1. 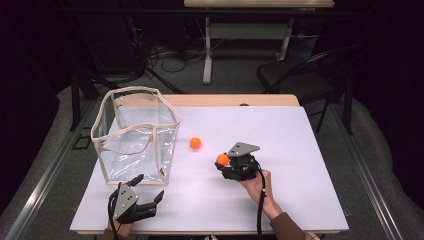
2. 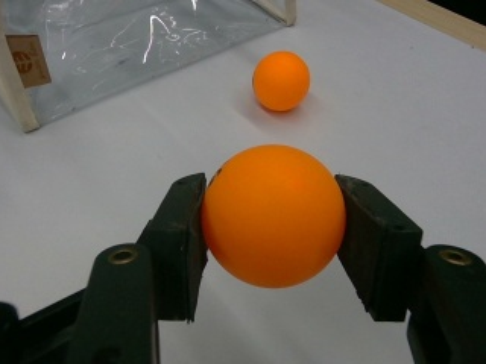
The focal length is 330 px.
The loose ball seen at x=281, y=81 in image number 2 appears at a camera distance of 0.215 metres.
